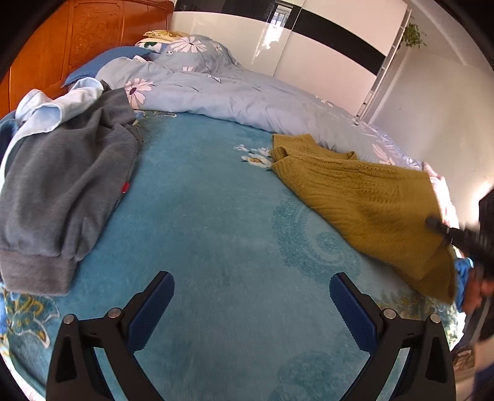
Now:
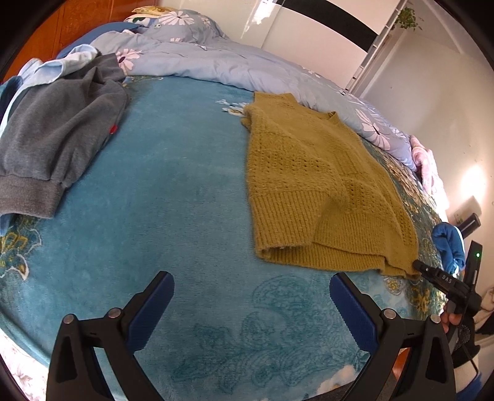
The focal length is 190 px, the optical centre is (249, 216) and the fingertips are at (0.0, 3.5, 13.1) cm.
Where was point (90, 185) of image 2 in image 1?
[105, 258]
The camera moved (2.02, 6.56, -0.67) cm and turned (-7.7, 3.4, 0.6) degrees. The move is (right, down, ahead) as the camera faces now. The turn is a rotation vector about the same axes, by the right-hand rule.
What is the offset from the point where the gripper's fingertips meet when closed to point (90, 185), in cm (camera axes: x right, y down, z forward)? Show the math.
Match in image 1: (105, 258)
Lens distortion: too large to triangulate
Depth by eye ≈ 16.7 cm
Right of the camera ≈ -19.4 cm
Down from the camera ≈ -3.8 cm
From the fingertips = (right, down, depth) − fingertips = (-19.4, -3.8, 16.7) − (0.0, 3.5, 13.1) = (-19.4, -7.3, 3.6) cm
Would the fingertips close on that exact spot? no
